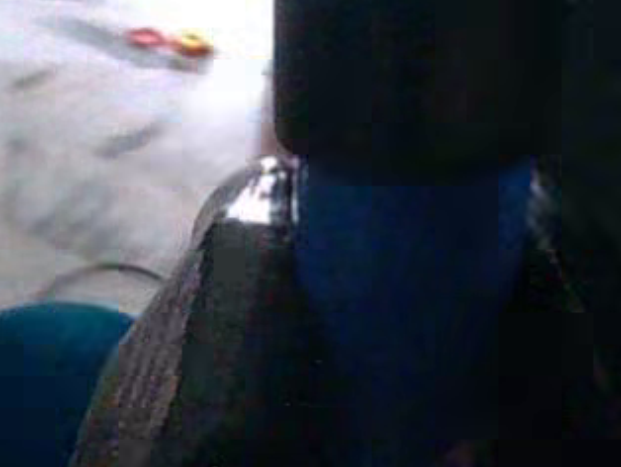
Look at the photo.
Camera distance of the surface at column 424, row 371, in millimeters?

70

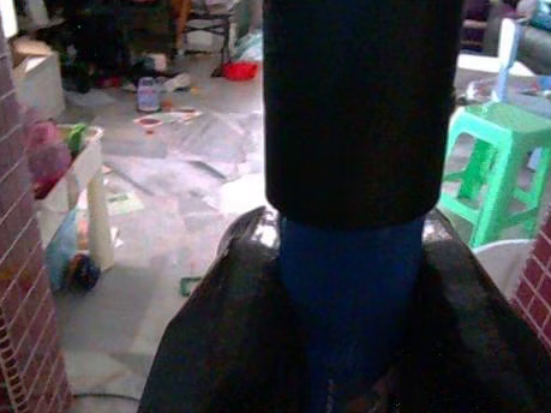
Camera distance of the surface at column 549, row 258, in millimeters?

824

